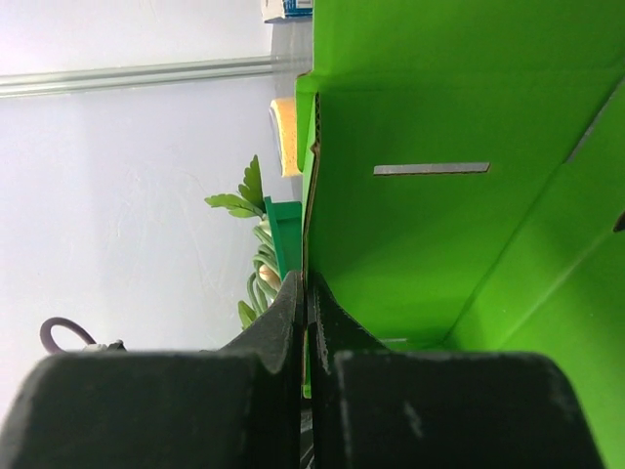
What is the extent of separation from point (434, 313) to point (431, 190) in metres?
0.077

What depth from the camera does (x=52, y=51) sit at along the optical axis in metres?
0.665

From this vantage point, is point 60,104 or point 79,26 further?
point 60,104

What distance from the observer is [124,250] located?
2.474 ft

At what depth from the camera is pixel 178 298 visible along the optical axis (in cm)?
76.4

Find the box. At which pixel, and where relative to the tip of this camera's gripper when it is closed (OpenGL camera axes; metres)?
[438,225], offset (0.049, 0.022, 0.011)

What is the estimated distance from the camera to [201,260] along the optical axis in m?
0.776

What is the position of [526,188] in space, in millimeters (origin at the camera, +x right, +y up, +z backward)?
(71, 15, -124)

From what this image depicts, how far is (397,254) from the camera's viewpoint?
0.150 m

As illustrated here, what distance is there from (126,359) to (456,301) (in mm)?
164

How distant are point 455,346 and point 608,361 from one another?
0.279 ft

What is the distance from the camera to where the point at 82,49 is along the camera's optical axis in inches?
26.44

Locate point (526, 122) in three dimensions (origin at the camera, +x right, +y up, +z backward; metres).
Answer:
(0.061, 0.032, -0.106)

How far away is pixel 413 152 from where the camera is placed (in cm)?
11.6

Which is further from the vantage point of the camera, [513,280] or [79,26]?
[79,26]

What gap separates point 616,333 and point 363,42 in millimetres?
105

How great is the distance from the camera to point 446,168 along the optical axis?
4.70 inches
